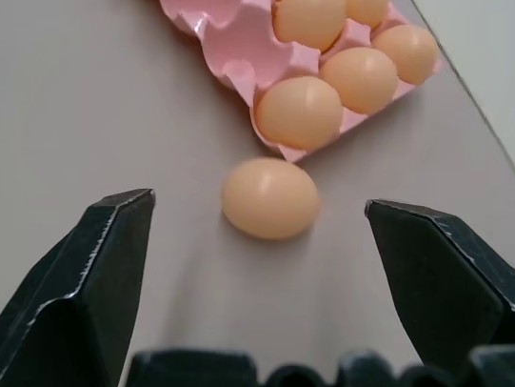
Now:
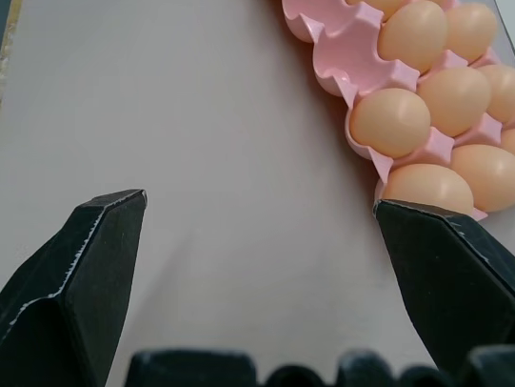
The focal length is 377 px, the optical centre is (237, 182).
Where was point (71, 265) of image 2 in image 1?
on the gripper
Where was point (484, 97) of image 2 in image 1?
[342, 3]
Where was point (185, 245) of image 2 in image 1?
[56, 215]
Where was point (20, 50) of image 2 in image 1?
out of view
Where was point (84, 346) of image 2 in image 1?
on the gripper
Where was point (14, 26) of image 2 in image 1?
out of view
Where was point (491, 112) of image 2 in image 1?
[358, 19]
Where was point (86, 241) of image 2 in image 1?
on the gripper
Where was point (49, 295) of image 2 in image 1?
on the gripper
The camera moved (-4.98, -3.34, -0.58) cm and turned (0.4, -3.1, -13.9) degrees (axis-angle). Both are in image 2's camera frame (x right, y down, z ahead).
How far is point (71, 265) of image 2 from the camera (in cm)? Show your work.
Same point in image 1: it moves with the camera, so can't triangulate
Estimated depth ≈ 6.1 cm
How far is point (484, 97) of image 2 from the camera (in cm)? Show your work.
Same point in image 1: (342, 3)
Lens distortion: small
Corrected for the turn = (342, 3) rotated by (-0.4, 3.1, 13.9) degrees = (404, 36)
Shift in x = 404 - 484 = -80 px
Pixels from centre = 404 - 237 = 167 px
Depth = (focal length · move right - pixels from centre · move ahead) / shift = (377 · (-4.98) - 167 · (-0.58)) / (-80) = (-1877.46 - (-96.86)) / (-80) = -1780.6 / (-80) = 22.3 cm
